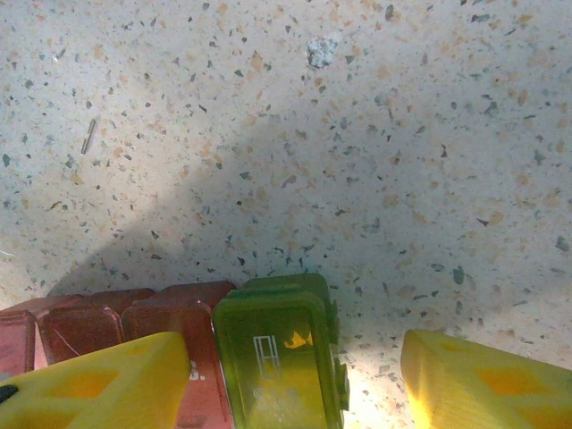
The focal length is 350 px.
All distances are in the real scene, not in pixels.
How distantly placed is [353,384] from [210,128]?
3.56 inches

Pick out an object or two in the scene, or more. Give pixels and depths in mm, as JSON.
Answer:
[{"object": "grey crumb", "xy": [322, 52], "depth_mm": 96}, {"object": "green box", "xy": [279, 367], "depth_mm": 85}]

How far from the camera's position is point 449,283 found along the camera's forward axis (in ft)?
0.320

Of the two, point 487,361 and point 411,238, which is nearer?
point 487,361

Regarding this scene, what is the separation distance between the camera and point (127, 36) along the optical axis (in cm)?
10.8

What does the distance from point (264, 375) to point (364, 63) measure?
0.085m

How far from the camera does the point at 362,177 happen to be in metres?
0.099

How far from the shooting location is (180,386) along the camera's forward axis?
9.0 cm

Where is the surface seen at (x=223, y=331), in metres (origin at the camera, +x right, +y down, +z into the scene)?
(-0.016, 0.028, 0.086)

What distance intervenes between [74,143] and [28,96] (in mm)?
24

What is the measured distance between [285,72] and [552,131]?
7.1 cm

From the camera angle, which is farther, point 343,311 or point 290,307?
point 343,311

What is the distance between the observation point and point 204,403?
0.094 m

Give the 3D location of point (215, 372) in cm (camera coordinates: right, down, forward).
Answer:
(-1.9, 4.1, 9.2)

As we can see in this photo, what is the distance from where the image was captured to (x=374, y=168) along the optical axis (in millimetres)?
98

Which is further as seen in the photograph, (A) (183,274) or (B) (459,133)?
(A) (183,274)

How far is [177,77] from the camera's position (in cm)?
10.6

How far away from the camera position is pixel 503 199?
92 mm
